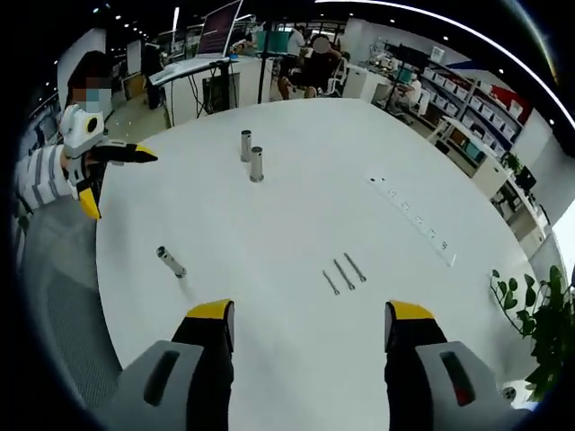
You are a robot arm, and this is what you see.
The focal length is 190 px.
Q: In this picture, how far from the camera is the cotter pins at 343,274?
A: Close to 25.7 centimetres.
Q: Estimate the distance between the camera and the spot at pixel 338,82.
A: Maybe 263.4 centimetres.
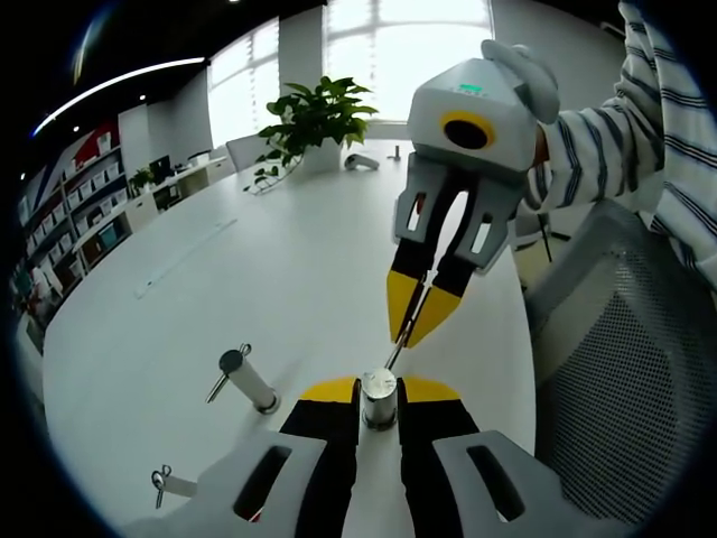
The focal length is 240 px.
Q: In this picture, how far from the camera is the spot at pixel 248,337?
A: Close to 21.9 centimetres.
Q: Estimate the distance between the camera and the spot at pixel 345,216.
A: Maybe 44.6 centimetres.
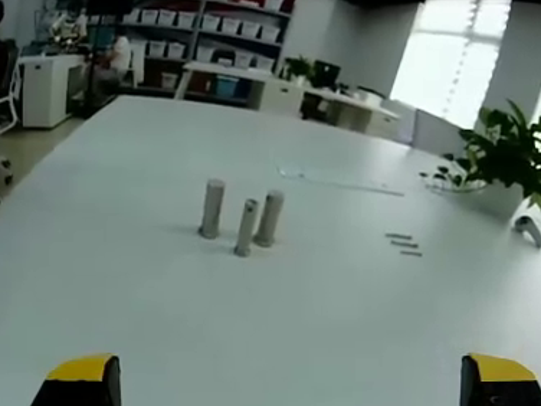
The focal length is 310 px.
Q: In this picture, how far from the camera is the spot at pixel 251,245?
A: Close to 35.0 centimetres.
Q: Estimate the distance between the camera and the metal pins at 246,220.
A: Maybe 31.2 centimetres.
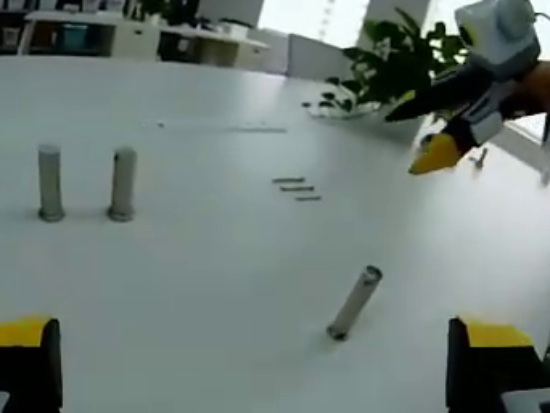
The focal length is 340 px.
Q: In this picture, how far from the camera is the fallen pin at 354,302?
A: Close to 22.3 centimetres.
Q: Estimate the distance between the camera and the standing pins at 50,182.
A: Maybe 23.2 centimetres.
